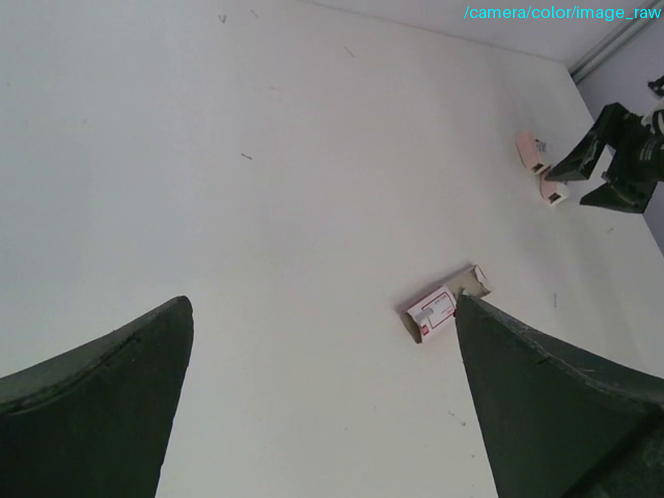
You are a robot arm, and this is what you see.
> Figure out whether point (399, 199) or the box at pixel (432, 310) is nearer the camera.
box at pixel (432, 310)
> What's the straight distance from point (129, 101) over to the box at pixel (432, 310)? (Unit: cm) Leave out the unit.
38.6
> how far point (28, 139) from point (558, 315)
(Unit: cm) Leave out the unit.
62.9
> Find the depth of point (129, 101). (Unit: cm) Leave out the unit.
45.9
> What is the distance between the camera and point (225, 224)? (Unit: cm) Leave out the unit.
44.5
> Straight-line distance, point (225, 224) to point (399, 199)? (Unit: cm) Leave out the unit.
22.3
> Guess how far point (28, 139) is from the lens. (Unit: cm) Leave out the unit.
39.9
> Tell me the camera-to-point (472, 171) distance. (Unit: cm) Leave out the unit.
63.5
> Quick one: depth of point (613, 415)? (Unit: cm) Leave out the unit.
6.8
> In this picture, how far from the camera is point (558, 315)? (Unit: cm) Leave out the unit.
58.5
